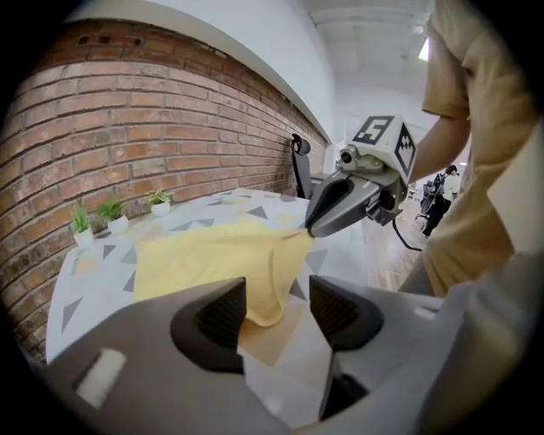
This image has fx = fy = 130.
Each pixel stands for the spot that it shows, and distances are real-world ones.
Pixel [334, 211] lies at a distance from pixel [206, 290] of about 149 millimetres.
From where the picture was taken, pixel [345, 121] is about 2003 millimetres away.
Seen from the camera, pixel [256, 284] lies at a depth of 160 millimetres.
